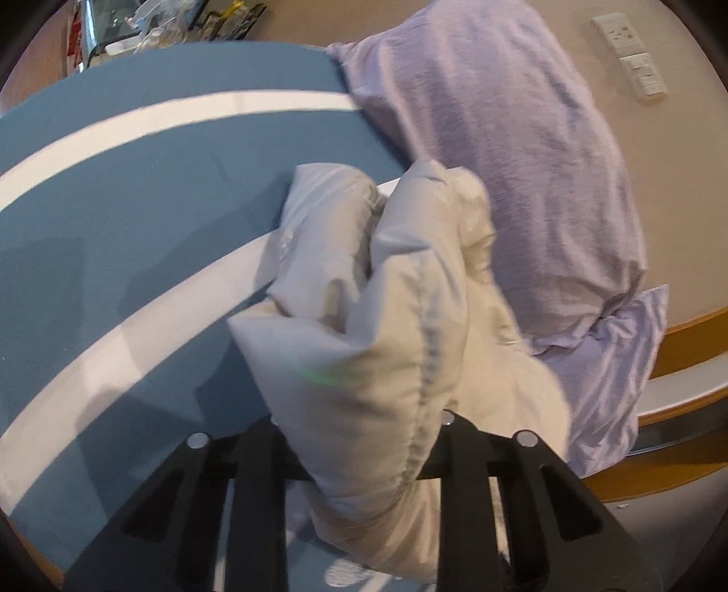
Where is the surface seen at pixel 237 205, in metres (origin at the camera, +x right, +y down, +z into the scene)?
(-0.065, -0.047, 0.130)

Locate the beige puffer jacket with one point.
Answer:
[387,328]

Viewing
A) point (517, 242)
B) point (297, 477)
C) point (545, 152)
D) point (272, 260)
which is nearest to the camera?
point (297, 477)

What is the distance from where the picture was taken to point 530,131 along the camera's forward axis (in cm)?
25.4

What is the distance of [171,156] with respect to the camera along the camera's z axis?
10.5 cm

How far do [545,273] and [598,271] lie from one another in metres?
0.116

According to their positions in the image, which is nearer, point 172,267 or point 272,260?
point 172,267

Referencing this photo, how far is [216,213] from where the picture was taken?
12.1 centimetres

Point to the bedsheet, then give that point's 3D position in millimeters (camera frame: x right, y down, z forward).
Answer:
[137,219], at (-100, -34, 90)

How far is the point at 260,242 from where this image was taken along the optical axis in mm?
135

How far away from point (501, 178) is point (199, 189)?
0.334 m

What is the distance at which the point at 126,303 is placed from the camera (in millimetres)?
83

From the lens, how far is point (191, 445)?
0.061 meters

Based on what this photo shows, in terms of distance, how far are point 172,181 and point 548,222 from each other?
0.399 metres

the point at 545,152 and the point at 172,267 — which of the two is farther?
the point at 545,152

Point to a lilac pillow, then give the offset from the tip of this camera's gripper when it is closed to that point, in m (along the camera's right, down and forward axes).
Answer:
[514,173], offset (0.192, -0.190, 0.161)

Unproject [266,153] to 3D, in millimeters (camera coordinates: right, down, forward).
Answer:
(-59, -88, 149)

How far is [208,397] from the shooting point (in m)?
0.101

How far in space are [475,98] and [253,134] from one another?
0.887 ft

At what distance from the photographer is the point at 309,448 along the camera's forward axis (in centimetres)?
6.5
